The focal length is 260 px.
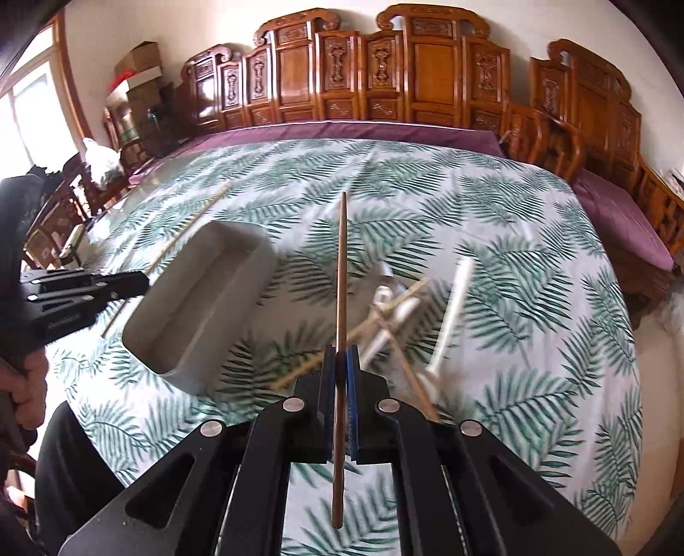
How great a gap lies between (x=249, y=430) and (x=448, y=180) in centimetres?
49.5

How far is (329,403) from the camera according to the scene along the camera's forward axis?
0.279 feet

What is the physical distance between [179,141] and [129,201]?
1.20 m

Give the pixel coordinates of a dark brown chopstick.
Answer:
(342, 265)

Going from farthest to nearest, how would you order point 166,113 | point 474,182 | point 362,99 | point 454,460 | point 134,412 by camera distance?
point 166,113 → point 362,99 → point 474,182 → point 134,412 → point 454,460

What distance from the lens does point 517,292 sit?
0.27 meters

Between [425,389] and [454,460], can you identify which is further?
[425,389]

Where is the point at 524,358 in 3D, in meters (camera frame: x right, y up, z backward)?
(0.189, -0.071, -0.216)

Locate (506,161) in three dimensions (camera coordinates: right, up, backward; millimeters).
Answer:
(387, 297, -472)

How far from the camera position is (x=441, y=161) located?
0.49 m

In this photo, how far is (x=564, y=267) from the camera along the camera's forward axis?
0.28m

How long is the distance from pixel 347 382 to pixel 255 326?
20.3 centimetres

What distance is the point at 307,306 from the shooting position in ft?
0.95

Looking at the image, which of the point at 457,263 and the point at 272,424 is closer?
the point at 272,424

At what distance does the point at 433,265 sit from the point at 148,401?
38.0 centimetres

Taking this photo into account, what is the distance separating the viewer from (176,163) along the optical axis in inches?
29.55

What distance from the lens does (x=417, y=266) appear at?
30.8 centimetres

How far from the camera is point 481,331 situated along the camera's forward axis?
244 mm
